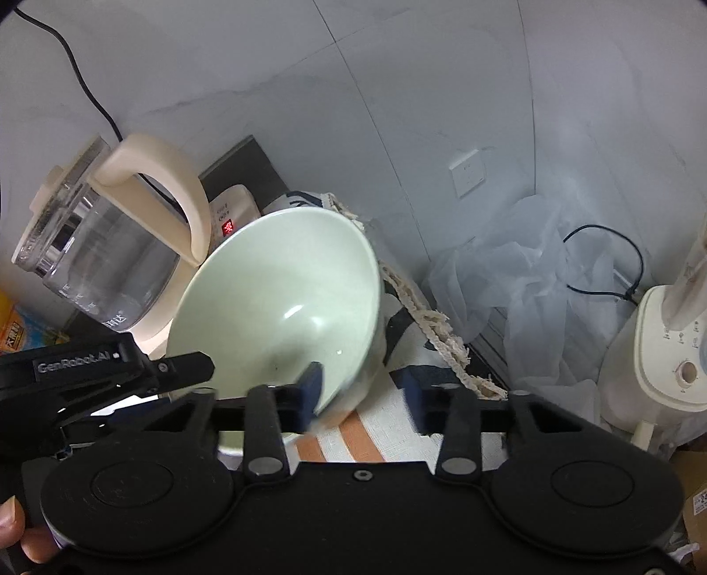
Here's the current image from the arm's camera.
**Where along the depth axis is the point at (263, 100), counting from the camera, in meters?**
0.36 m, roughly.

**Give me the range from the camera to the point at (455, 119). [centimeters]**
It's about 53 cm away.

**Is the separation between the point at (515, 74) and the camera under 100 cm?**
Yes

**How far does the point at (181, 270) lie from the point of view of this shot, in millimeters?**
It's 276 mm away.

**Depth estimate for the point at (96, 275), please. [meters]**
0.21 m, roughly.

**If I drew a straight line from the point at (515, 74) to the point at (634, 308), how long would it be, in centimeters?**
approx 56 cm

